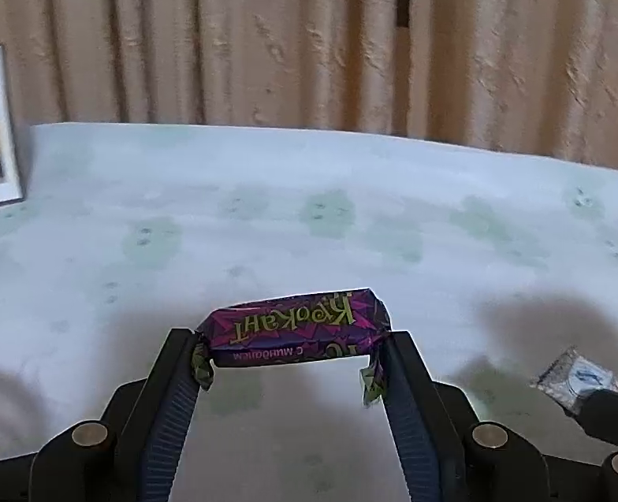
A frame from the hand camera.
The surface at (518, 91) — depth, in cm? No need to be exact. 83 centimeters
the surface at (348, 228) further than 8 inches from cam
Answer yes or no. yes
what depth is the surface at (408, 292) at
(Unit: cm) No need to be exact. 30 centimeters
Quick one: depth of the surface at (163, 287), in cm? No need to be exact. 30 centimeters
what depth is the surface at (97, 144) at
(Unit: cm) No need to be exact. 43 centimeters
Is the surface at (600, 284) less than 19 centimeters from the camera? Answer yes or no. no
